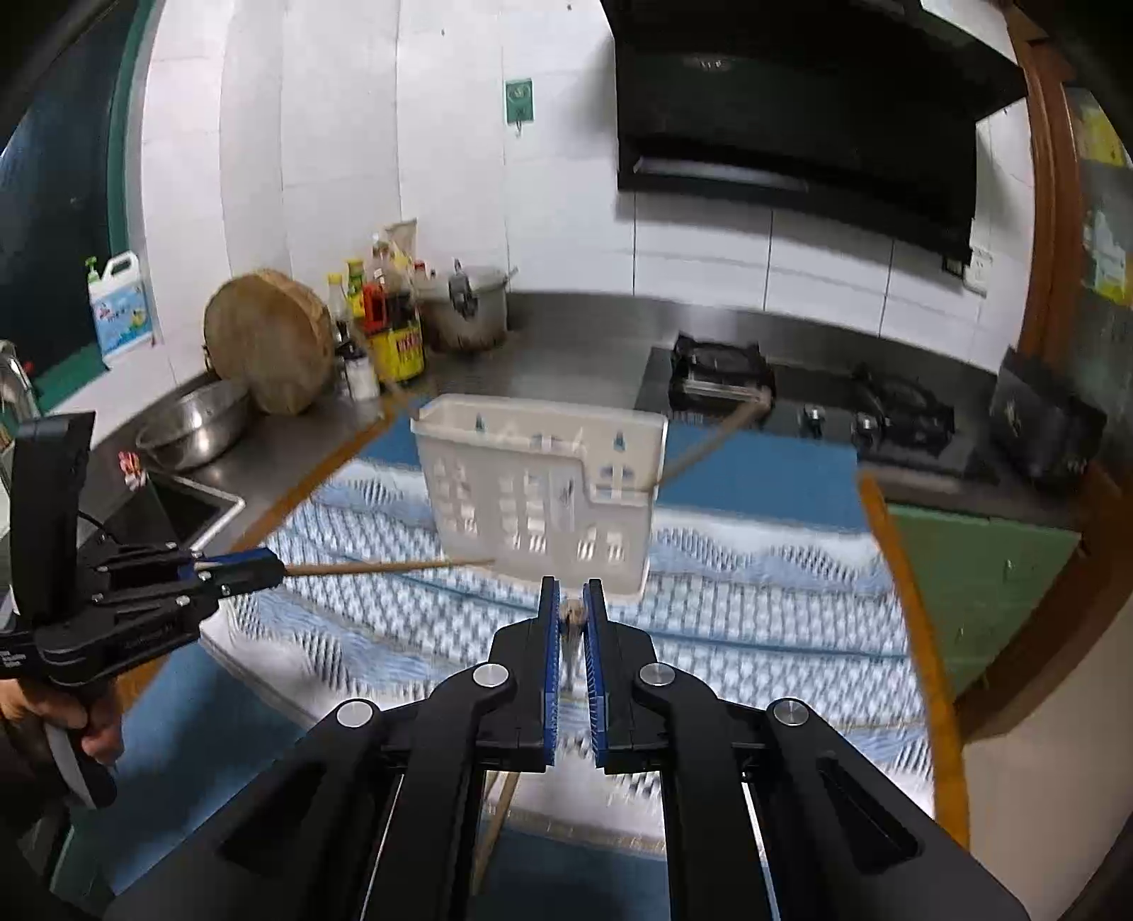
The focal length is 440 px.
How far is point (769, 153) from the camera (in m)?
0.661
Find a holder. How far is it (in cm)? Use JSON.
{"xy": [539, 496], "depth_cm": 31.6}
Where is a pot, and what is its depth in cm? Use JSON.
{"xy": [467, 303], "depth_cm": 78.6}
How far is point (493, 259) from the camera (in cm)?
103.5
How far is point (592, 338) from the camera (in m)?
1.062
